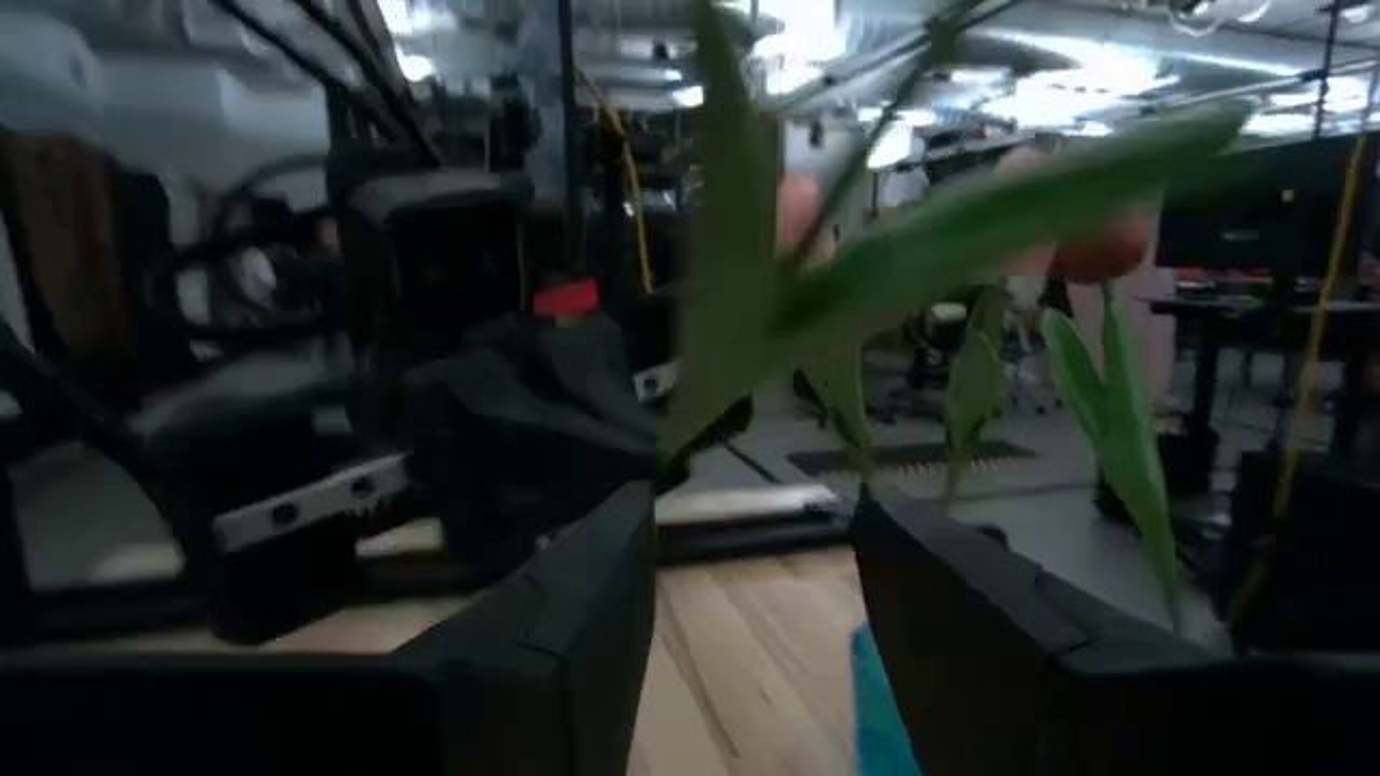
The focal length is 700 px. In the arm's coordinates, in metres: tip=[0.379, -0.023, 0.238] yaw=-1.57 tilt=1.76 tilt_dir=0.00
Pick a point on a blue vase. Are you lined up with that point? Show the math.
Blue vase: pixel (885, 742)
Spot straight below the gripper: (763, 510)
Error right in the image ≈ 0.094 m
Error up in the image ≈ 0.244 m (measured parallel to the ground, though from here the point appears below the landing spot)
Image right, in the arm's axes = (cos(yaw), sin(yaw)) = (cos(-1.57), sin(-1.57)) = (0.001, -1.000)
Image up, in the arm's axes = (-sin(yaw), cos(yaw)) = (1.000, 0.001)
Move = error right × image right + error up × image up = 0.094 × (0.001, -1.000) + 0.244 × (1.000, 0.001) = (0.244, -0.094) m
Goal = tip + move = (0.379, -0.023) + (0.244, -0.094) = (0.623, -0.117) m
Distance to move = √(0.244² + (-0.094)²) = 0.261 m
Lined up (within 0.02 m)? 0.261 ≥ 0.02, so no
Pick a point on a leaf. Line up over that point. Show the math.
Leaf: pixel (1128, 445)
Spot straight below the gripper: (763, 510)
Error right in the image ≈ 0.146 m
Error up in the image ≈ 0.141 m
Image right, in the arm's axes = (cos(yaw), sin(yaw)) = (cos(-1.57), sin(-1.57)) = (0.001, -1.000)
Image up, in the arm's axes = (-sin(yaw), cos(yaw)) = (1.000, 0.001)
Move = error right × image right + error up × image up = 0.146 × (0.001, -1.000) + 0.141 × (1.000, 0.001) = (0.141, -0.146) m
Goal = tip + move = (0.379, -0.023) + (0.141, -0.146) = (0.520, -0.169) m
Distance to move = √(0.141² + (-0.146)²) = 0.203 m
Lined up before moving (within 0.02 m)? 0.203 ≥ 0.02, so no
